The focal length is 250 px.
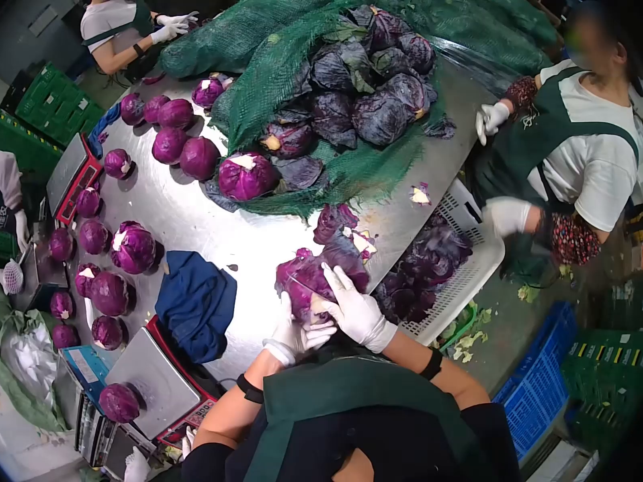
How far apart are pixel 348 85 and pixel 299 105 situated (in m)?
0.126

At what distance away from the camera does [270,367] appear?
0.383 m

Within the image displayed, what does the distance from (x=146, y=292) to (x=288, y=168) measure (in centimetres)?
51.9

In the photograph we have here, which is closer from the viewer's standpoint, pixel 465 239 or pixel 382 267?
pixel 382 267

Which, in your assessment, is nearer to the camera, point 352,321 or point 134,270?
point 352,321

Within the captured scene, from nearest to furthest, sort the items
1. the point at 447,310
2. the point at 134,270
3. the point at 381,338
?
the point at 381,338, the point at 134,270, the point at 447,310

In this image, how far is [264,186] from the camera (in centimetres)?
51.6

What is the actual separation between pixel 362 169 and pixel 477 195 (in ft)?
1.649

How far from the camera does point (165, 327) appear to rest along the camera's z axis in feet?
1.647

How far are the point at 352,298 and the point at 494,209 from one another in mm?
374

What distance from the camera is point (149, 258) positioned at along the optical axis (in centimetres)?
50.6

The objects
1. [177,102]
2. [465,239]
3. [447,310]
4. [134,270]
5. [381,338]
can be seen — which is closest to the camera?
[381,338]

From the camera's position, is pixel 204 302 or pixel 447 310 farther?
pixel 447 310

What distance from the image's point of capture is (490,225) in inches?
19.07

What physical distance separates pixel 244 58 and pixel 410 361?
0.880 metres

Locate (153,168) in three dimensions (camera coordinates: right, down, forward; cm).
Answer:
(-51.7, -22.7, 61.1)

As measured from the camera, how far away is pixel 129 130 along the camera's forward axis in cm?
64.4

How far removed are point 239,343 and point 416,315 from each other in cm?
67.8

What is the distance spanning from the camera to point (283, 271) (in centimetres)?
54.1

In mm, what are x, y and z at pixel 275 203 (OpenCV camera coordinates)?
(-101, -82, 533)

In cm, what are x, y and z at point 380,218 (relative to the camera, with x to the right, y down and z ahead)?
(14.0, -5.4, 57.5)

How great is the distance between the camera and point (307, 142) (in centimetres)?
55.5

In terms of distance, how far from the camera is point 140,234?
0.485m
